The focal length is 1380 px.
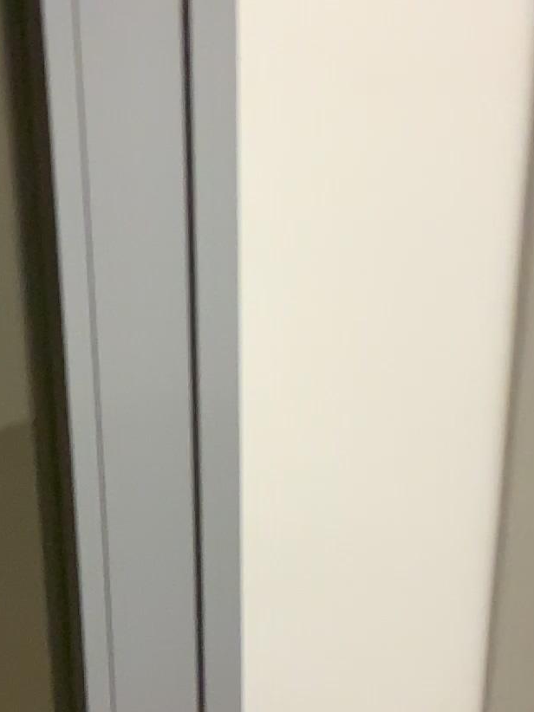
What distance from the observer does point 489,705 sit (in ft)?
4.00

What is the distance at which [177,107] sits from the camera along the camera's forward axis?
33.5 inches

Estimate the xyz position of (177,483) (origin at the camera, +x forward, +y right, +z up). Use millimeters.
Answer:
(950, -62, -88)

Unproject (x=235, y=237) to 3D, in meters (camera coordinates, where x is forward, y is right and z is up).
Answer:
(0.91, -0.02, 0.08)

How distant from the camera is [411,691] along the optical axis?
1.21 metres

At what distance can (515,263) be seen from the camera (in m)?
1.07

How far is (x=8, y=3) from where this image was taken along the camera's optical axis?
2.64 ft

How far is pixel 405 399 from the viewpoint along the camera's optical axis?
3.51ft

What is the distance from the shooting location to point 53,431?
0.91 metres

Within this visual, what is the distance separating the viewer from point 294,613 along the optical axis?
1075 mm

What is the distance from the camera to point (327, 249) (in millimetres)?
969
